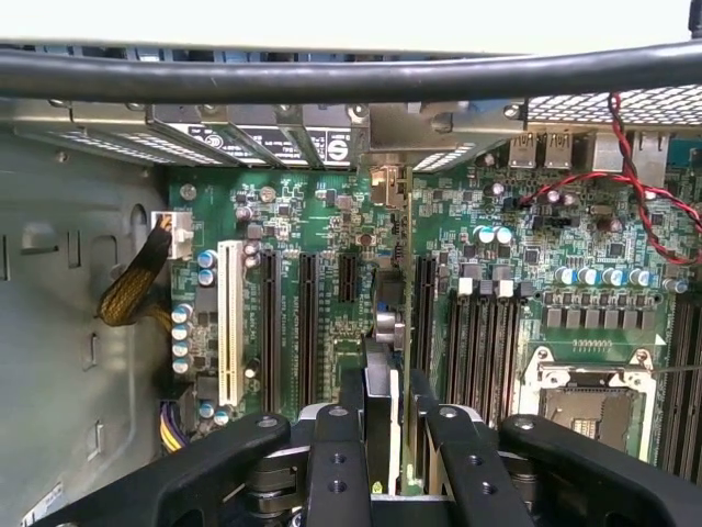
**From where this photo was taken, how far away is the point at (272, 138)? [inches] Tell me briefly.**
Roughly 5.8 in.

**dist the point at (272, 138) to the graphics card at (378, 401)? [inches] Answer in a sentence.**
It comes to 3.6 in.

**depth from camera for the green motherboard at (329, 220)
[inches] Tell me briefly.**
About 9.0 in from the camera.

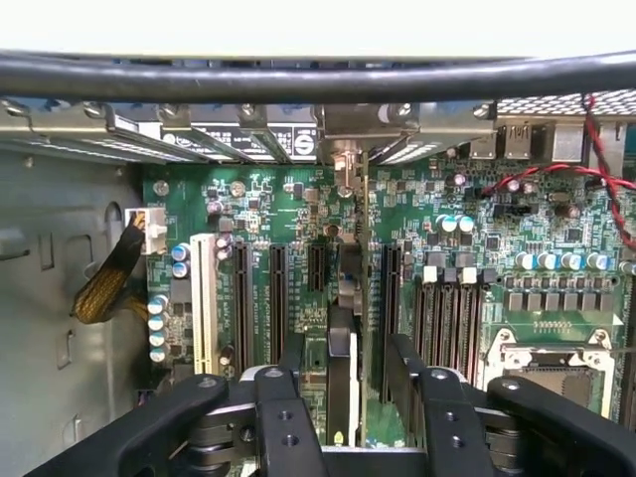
**From where this photo was taken, how far away is the motherboard at (269, 199)? [inches] Tell me briefly.**
Roughly 8.5 in.

**dist the motherboard at (269, 199) to the gpu at (340, 378)? [inches] Answer in a sentence.**
It comes to 4.2 in.

**depth from camera for the point at (176, 399)
[inches] Tell me briefly.**
About 3.7 in from the camera.

